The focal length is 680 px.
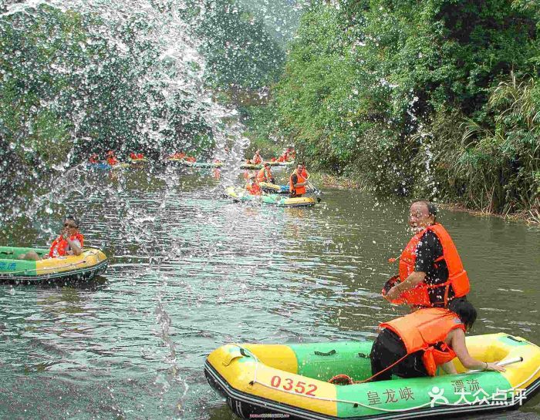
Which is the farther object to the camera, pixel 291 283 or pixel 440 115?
pixel 440 115

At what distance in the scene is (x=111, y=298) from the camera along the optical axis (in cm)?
1007

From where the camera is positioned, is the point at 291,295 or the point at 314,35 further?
the point at 314,35

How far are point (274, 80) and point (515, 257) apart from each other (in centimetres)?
4924

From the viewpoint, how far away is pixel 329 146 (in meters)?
32.9

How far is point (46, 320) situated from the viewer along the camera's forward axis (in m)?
8.87

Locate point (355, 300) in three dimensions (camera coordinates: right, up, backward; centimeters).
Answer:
(128, -135, -1017)

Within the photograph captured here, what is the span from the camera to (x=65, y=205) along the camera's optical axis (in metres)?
21.5

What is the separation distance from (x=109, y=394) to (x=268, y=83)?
54551 mm

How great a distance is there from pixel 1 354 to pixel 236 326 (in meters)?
2.86

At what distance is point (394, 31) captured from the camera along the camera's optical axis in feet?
79.7

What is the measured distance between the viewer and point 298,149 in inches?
1558

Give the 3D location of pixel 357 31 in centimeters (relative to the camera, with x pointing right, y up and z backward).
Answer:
(361, 737, -2792)

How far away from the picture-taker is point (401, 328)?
5914 mm

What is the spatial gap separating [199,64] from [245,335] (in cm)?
508

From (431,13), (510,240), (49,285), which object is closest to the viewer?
(49,285)

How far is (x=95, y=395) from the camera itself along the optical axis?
21.3 ft

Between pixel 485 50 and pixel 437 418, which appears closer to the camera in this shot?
pixel 437 418

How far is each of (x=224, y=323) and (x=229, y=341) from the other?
0.73 metres

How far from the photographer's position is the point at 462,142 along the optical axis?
20.6 metres

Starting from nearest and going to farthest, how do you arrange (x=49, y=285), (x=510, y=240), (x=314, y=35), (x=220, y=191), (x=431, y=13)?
(x=49, y=285) < (x=510, y=240) < (x=431, y=13) < (x=220, y=191) < (x=314, y=35)

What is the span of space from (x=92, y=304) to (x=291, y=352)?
4.20 m

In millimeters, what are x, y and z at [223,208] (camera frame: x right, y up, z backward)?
(-1464, 48, -21266)
